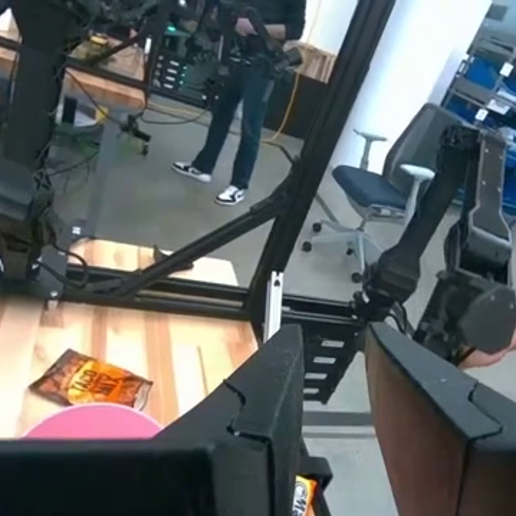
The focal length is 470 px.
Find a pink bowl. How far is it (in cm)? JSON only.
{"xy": [104, 421], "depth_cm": 47.1}
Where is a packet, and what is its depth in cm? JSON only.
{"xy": [79, 381], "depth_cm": 56.9}
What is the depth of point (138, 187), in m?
3.046
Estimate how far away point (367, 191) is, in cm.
300.6
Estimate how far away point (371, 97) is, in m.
3.679
